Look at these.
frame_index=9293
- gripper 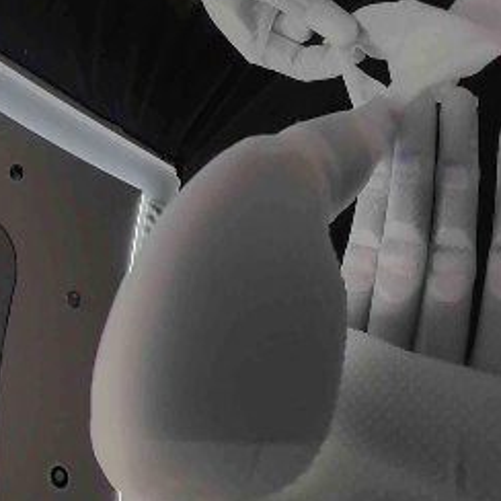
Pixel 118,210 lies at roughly 1.4 m from the camera.
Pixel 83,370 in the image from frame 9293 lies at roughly 1.1 m from the camera.
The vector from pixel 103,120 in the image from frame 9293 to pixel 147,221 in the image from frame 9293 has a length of 0.5 m.
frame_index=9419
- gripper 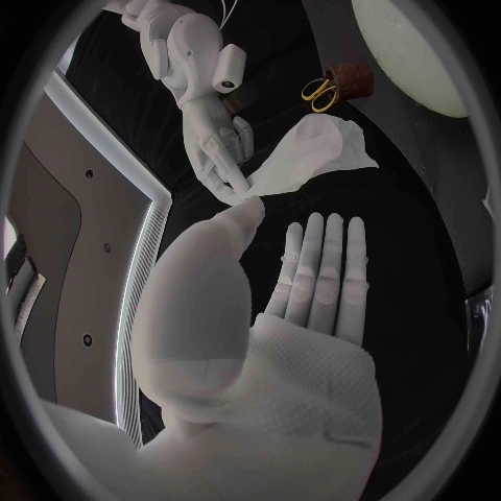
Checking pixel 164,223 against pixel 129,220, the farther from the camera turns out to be pixel 164,223.
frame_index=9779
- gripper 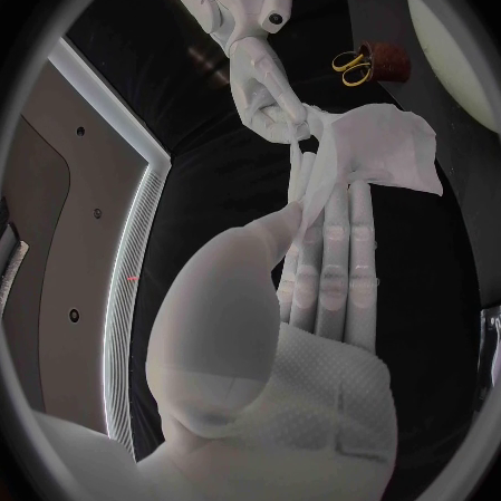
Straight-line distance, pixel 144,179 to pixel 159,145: 0.3 m.
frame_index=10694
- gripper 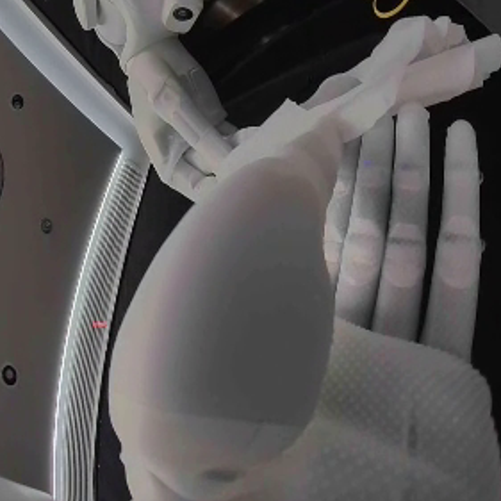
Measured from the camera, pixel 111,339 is 1.2 m away.
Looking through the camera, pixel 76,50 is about 1.1 m away.
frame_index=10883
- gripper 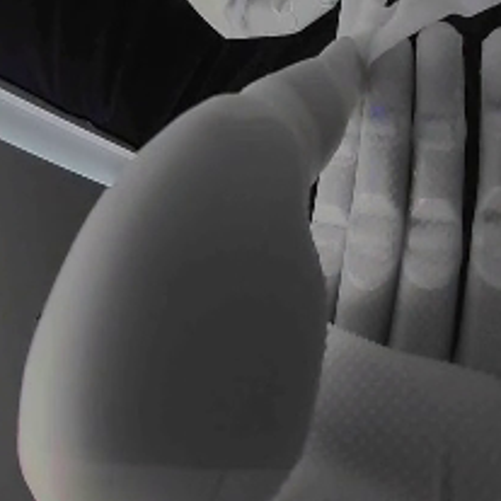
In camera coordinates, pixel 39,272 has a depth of 1.1 m.
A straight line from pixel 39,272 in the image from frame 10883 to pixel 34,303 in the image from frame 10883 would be 0.1 m long.
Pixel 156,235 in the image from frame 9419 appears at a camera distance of 1.2 m.
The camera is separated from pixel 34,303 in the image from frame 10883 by 1.1 m.
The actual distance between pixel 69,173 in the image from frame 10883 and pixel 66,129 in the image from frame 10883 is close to 0.2 m.
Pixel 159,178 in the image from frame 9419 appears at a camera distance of 1.3 m.
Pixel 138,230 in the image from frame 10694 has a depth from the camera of 1.3 m.
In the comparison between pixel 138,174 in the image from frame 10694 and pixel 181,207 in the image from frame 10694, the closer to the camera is pixel 181,207 in the image from frame 10694.
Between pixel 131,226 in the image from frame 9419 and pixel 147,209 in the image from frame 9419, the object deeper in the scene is pixel 147,209 in the image from frame 9419.
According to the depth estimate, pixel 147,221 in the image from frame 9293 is 1.5 m from the camera.
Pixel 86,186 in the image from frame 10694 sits 1.2 m from the camera.
